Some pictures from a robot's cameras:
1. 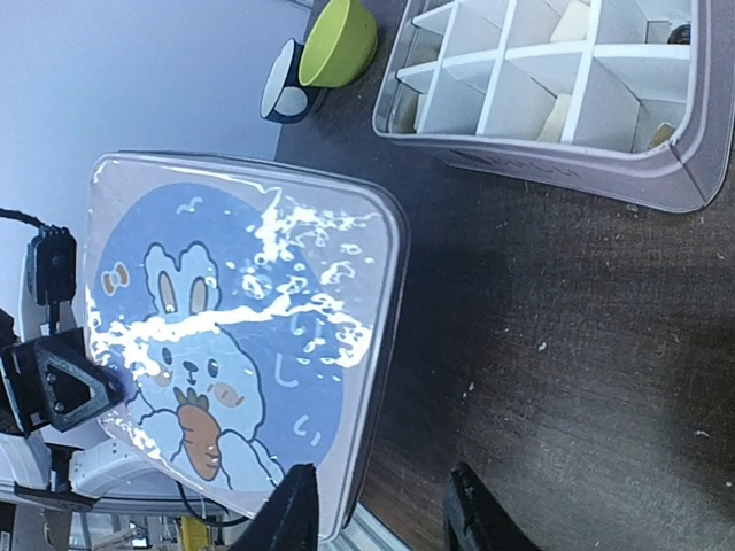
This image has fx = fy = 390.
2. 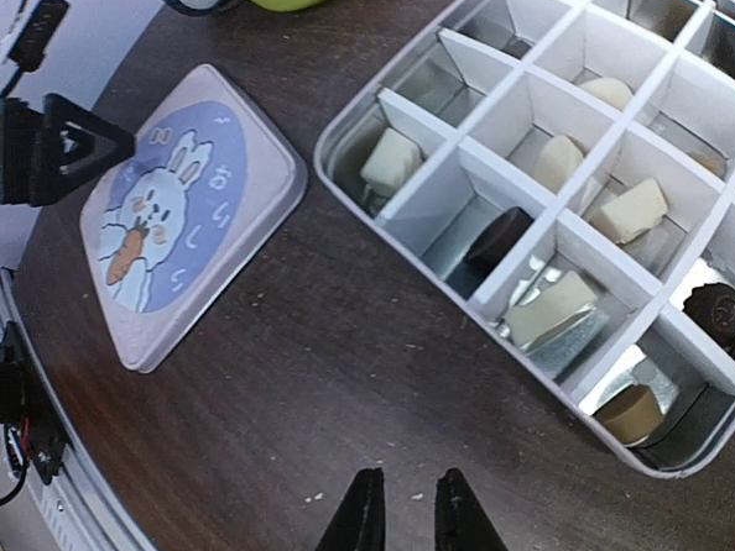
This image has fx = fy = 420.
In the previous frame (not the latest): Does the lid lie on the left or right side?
left
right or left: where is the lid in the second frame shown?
left
